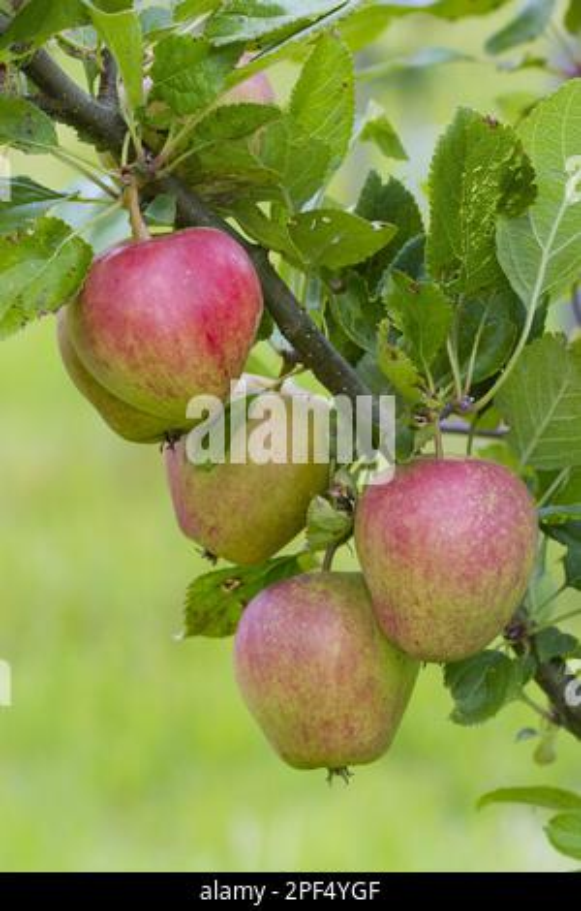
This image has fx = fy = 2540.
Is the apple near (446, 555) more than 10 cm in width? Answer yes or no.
no
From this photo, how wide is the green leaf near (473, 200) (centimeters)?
Probably around 3.6 cm.
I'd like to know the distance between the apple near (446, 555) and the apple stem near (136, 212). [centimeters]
I get 17.2 cm.
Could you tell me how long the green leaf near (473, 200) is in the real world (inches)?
It's about 2.6 in long.
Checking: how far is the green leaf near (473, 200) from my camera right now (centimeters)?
The camera is 97.0 cm from the green leaf near (473, 200).
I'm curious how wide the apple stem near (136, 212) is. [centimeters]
Around 0.4 cm, I'd say.
